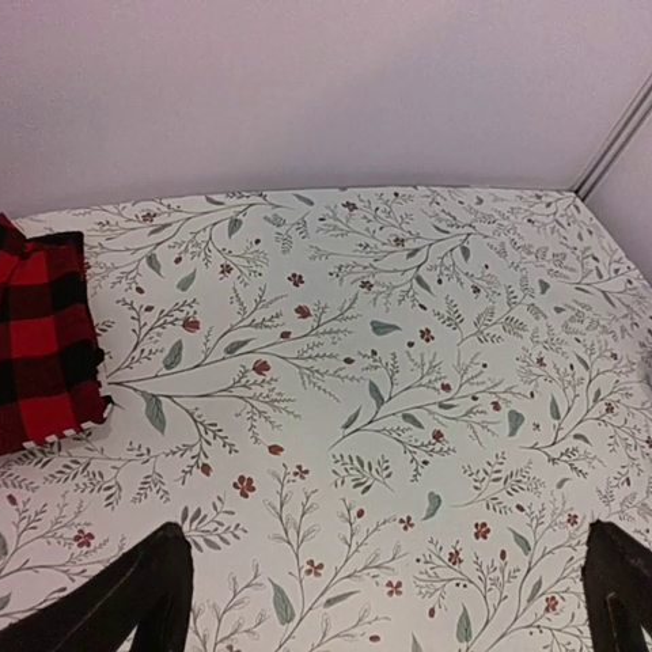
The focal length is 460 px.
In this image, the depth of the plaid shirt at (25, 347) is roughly 27.5 cm.
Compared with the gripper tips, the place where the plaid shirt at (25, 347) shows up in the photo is higher.
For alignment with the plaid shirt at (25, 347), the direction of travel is left.
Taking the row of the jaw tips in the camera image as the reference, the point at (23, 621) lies below it.
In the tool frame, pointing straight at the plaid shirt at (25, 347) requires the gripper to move down.
